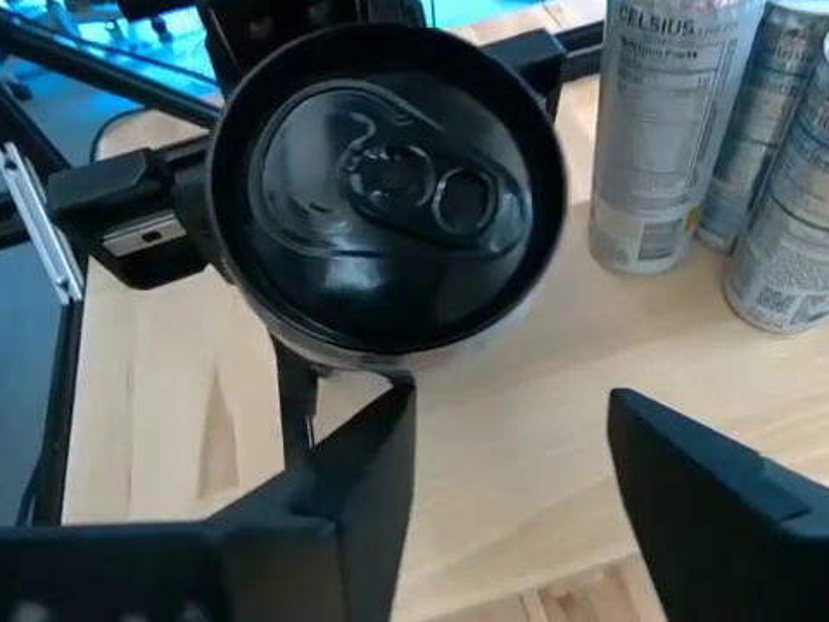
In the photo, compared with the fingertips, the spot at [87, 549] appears lower.
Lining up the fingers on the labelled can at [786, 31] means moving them 107 mm right and 81 mm up.
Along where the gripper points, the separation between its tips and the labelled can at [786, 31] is 138 mm.
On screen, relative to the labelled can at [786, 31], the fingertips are lower.
